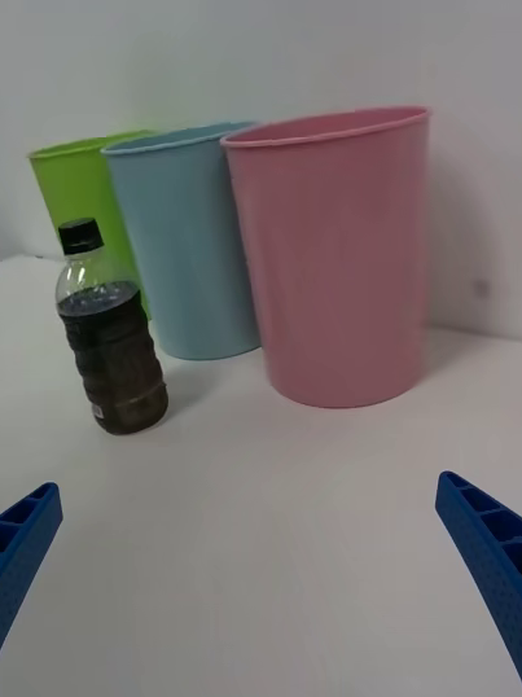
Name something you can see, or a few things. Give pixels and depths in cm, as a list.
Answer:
- blue bin [185,242]: 48.6 cm

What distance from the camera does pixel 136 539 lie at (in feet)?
1.12

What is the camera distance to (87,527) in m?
0.36

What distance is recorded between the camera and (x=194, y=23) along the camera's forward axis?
1.837 ft

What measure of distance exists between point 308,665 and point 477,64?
1.488 ft

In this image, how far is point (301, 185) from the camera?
0.36 meters

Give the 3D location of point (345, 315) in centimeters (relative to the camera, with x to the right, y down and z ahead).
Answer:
(6.6, -2.6, 40.3)

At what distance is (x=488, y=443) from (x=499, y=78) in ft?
0.96

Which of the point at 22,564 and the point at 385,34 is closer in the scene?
the point at 22,564

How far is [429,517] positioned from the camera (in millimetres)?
326

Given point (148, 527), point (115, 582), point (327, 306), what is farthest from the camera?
point (327, 306)

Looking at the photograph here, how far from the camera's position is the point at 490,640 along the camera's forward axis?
0.834ft

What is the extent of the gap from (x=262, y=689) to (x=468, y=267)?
40.7 centimetres

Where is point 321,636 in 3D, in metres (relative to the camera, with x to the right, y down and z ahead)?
(0.032, 0.152, 0.267)

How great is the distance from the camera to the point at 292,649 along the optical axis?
0.863ft

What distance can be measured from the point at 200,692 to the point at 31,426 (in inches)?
12.48

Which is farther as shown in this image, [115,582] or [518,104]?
[518,104]

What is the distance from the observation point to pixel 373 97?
48.1 cm
